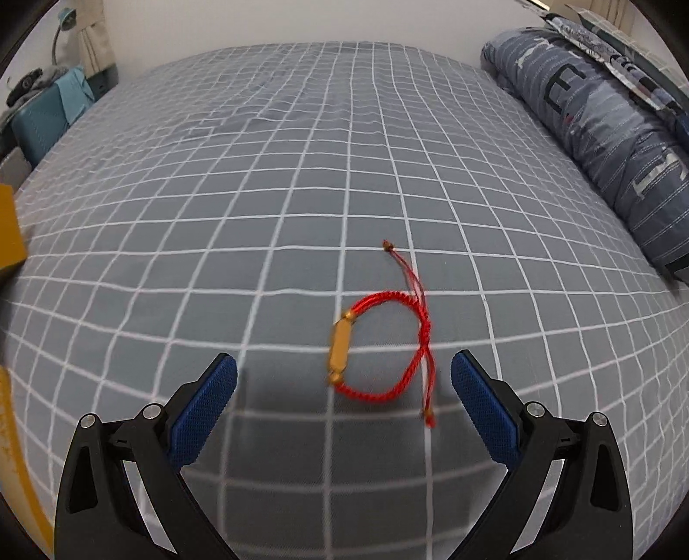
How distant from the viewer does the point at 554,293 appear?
0.176 meters

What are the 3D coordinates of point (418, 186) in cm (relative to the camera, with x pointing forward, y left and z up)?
(25.0, -7.4, 9.4)

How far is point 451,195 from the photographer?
0.247 meters

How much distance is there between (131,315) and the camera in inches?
5.55

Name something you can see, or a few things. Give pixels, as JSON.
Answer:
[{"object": "red cord bracelet", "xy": [380, 341]}, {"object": "rolled blue patterned quilt", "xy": [606, 128]}]

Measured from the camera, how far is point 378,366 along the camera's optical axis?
0.446ft

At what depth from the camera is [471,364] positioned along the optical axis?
96mm

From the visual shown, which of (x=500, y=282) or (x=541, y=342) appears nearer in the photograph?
(x=541, y=342)

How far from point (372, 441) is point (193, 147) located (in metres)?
0.378

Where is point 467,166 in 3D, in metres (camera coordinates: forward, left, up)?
(0.296, -0.159, 0.147)

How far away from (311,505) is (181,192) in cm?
27.9

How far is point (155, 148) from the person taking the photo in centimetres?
29.6

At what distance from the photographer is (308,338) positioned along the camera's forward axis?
144mm

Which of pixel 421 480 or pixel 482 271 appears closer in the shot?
pixel 421 480

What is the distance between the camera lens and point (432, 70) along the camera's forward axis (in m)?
0.539

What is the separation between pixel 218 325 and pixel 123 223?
177 millimetres

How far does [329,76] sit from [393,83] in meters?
0.147
